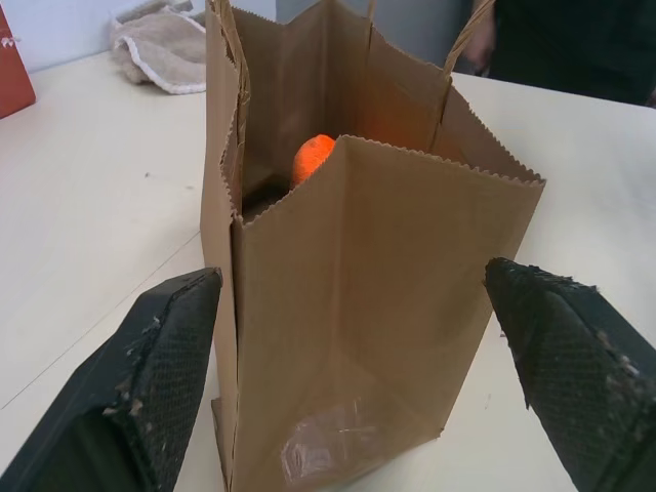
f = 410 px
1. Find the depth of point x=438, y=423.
Approx. 19.1 centimetres.
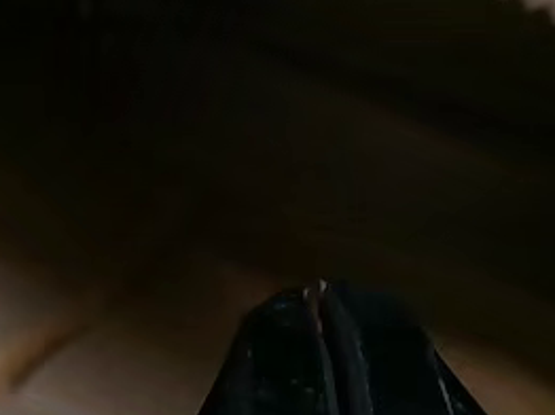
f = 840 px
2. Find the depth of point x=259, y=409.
Approx. 6.8 centimetres.
